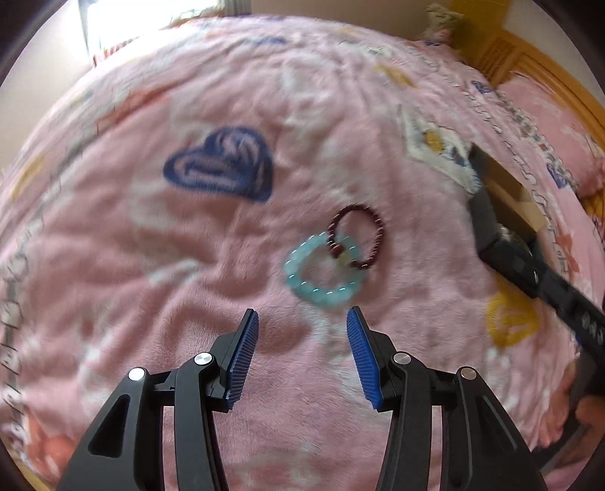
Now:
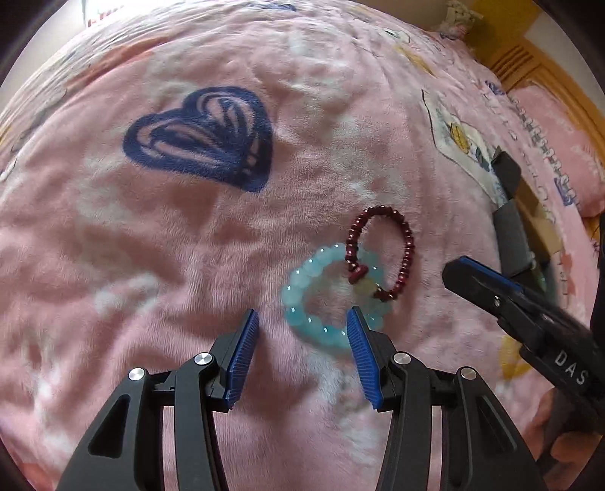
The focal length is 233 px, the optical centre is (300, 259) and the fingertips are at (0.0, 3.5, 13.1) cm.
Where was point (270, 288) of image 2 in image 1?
[276, 264]
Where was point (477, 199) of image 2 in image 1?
[447, 191]
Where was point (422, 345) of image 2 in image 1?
[398, 305]
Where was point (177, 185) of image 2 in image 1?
[208, 200]
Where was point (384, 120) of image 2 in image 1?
[358, 139]
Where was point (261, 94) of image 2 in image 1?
[263, 130]
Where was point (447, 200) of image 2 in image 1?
[414, 194]
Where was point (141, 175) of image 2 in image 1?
[181, 194]
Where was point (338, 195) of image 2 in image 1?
[322, 199]
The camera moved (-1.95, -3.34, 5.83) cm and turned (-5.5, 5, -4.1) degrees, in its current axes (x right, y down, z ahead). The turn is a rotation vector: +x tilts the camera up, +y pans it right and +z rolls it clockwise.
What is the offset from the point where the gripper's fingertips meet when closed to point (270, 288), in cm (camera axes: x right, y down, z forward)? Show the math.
In image 1: (276, 264)
Lens distortion: small
Corrected for the turn = (276, 264) rotated by (5.5, -5, 4.1) degrees = (256, 239)
Disparity in y = 239 - 288 = -49 px
Pixels from centre = 239 - 259 = -20 px
Depth = (focal length * move down - pixels from centre * move ahead) / disparity = (233 * (-3.34) - (-20) * 5.83) / (-49) = (-778.22 - (-116.6)) / (-49) = -661.62 / (-49) = 13.5 cm
Right of the camera = (x - centre x) * depth / focal length = (270 - 300) * 13.5 / 233 = -1.7 cm
Down from the camera = (y - centre y) * depth / focal length = (288 - 259) * 13.5 / 233 = 1.7 cm
Offset = (right, down, depth) - fingertips = (-1.7, 1.7, 13.5) - (0.0, 3.5, 13.1) = (-1.7, -1.8, 0.4) cm
Between the fingers? maybe
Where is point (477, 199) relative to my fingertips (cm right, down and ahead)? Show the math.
In image 1: (447, 191)
Lens distortion: too large to triangulate
Depth: about 19.0 cm
Right of the camera: about 18.8 cm
Down from the camera: about -6.5 cm
Offset = (right, down, depth) - fingertips = (18.8, -6.5, 19.0) - (0.0, 3.5, 13.1) = (18.8, -10.0, 5.9) cm
Between the fingers? no
